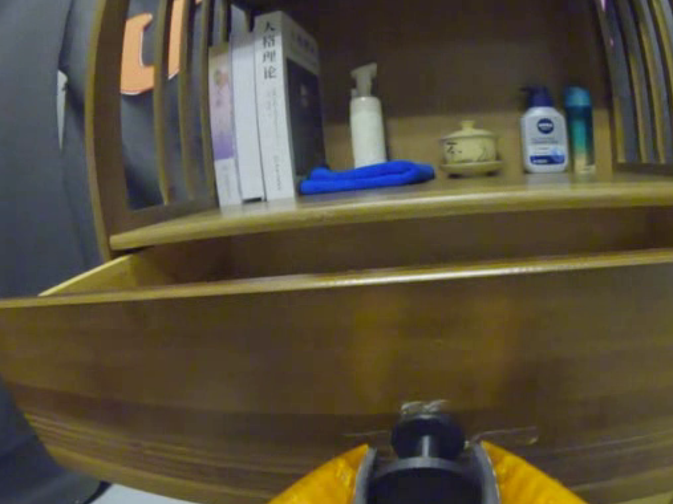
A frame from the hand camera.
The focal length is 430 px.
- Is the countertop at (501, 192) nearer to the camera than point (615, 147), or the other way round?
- the countertop at (501, 192)
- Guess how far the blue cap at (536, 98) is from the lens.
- approximately 50.3 cm
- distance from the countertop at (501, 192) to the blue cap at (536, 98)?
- approximately 35.4 cm
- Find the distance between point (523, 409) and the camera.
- approximately 13.5 cm
